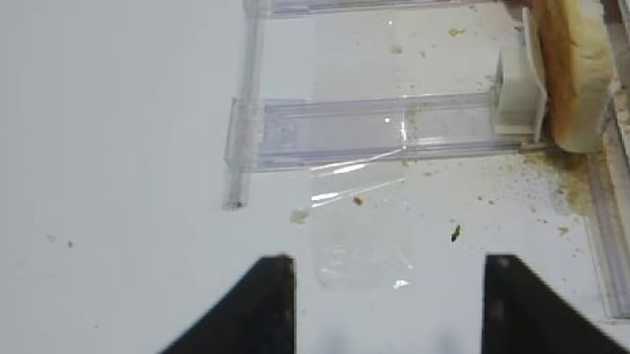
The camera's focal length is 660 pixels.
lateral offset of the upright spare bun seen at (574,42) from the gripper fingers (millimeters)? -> Best guess: 73 millimeters right.
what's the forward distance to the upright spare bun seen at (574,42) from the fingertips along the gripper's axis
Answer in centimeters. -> Approximately 14.7 centimeters.
